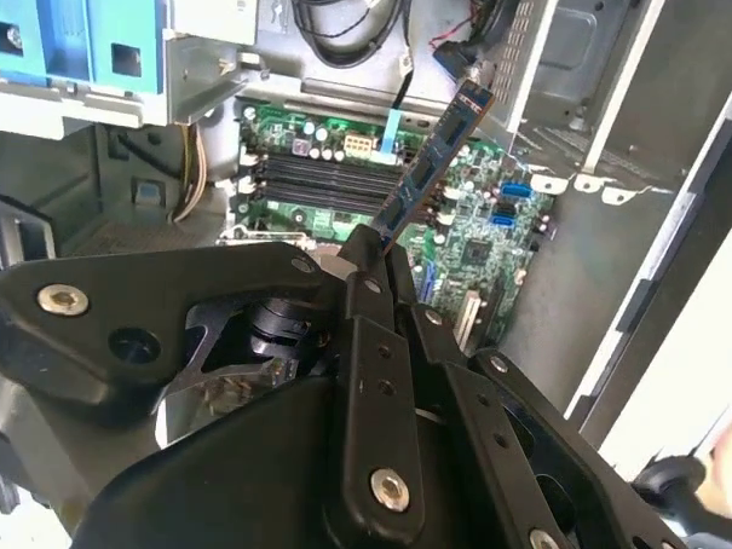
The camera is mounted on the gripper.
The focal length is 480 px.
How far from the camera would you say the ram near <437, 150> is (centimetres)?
14.0 cm

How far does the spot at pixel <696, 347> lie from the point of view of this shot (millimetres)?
473 mm

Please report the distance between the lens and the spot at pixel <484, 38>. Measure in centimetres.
25.4 cm

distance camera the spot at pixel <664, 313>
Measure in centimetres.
23.7 cm

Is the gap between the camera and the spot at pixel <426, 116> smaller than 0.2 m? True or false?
false

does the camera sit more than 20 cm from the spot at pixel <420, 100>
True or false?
true

